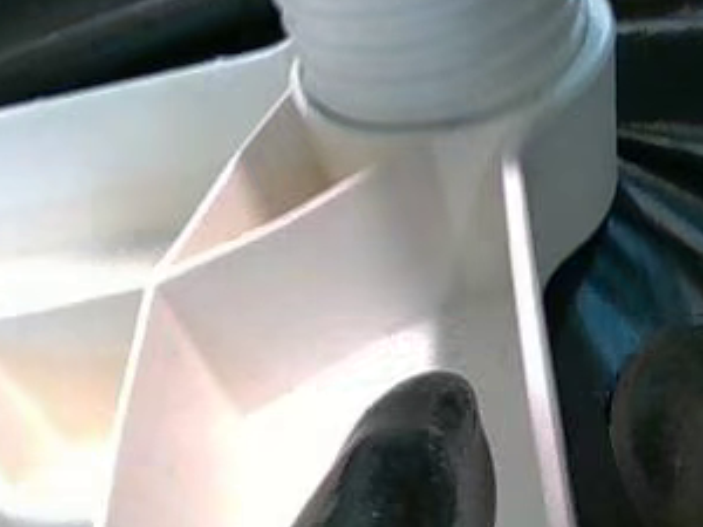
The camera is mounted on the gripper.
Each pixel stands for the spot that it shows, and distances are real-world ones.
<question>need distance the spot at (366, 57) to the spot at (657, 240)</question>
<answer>0.055 m</answer>
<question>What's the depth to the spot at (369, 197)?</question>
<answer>0.147 m</answer>
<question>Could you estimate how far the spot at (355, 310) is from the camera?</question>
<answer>0.155 m</answer>
